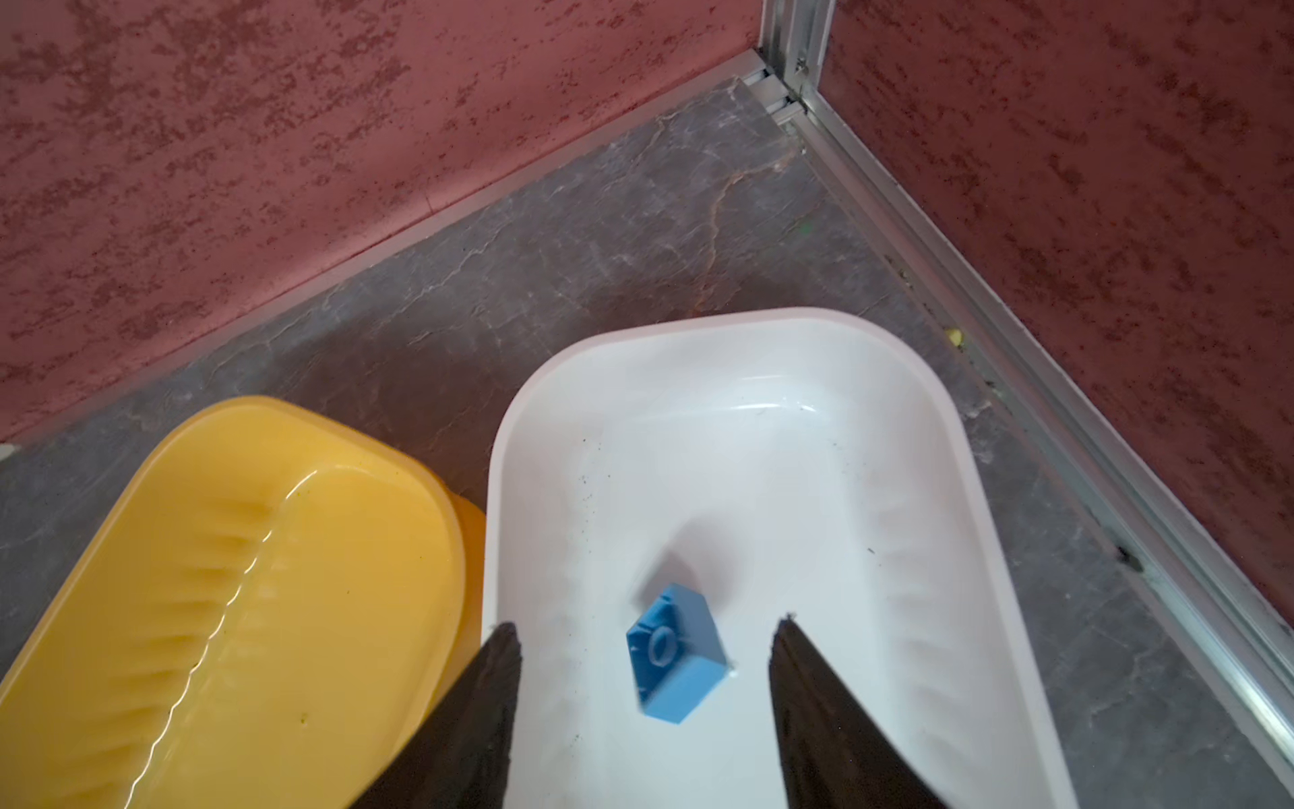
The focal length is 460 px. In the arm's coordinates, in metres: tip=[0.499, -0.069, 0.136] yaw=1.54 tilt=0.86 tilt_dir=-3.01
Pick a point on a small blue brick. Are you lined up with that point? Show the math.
Small blue brick: pixel (676, 652)
Spot straight below the gripper: (678, 621)
Error right in the image ≈ -0.001 m
Error up in the image ≈ -0.010 m
Image right, in the arm's axes = (cos(yaw), sin(yaw)) = (cos(1.54), sin(1.54)) = (0.031, 1.000)
Image up, in the arm's axes = (-sin(yaw), cos(yaw)) = (-1.000, 0.031)
Move = error right × image right + error up × image up = -0.001 × (0.031, 1.000) + (-0.010) × (-1.000, 0.031) = (0.010, -0.001) m
Target = tip + move = (0.499, -0.069) + (0.010, -0.001) = (0.509, -0.070) m
Distance to move = √(0.010² + (-0.001)²) = 0.010 m
Lined up (within 0.02 m)? 0.010 < 0.02, so yes
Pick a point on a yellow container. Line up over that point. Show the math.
Yellow container: pixel (226, 669)
Spot straight below the gripper: (678, 621)
Error right in the image ≈ -0.225 m
Error up in the image ≈ -0.023 m
Image right, in the arm's axes = (cos(yaw), sin(yaw)) = (cos(1.54), sin(1.54)) = (0.031, 1.000)
Image up, in the arm's axes = (-sin(yaw), cos(yaw)) = (-1.000, 0.031)
Move = error right × image right + error up × image up = -0.225 × (0.031, 1.000) + (-0.023) × (-1.000, 0.031) = (0.016, -0.226) m
Target = tip + move = (0.499, -0.069) + (0.016, -0.226) = (0.515, -0.295) m
Distance to move = √(0.016² + (-0.226)²) = 0.227 m
Lined up before moving (within 0.02 m)? 0.227 ≥ 0.02, so no
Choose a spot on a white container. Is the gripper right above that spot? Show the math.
White container: pixel (738, 456)
Spot straight below the gripper: (678, 621)
Error right in the image ≈ 0.029 m
Error up in the image ≈ 0.065 m
Image right, in the arm's axes = (cos(yaw), sin(yaw)) = (cos(1.54), sin(1.54)) = (0.031, 1.000)
Image up, in the arm's axes = (-sin(yaw), cos(yaw)) = (-1.000, 0.031)
Move = error right × image right + error up × image up = 0.029 × (0.031, 1.000) + 0.065 × (-1.000, 0.031) = (-0.064, 0.031) m
Target = tip + move = (0.499, -0.069) + (-0.064, 0.031) = (0.435, -0.038) m
Distance to move = √((-0.064)² + 0.031²) = 0.071 m
Lined up (within 0.02 m)? 0.071 ≥ 0.02, so no
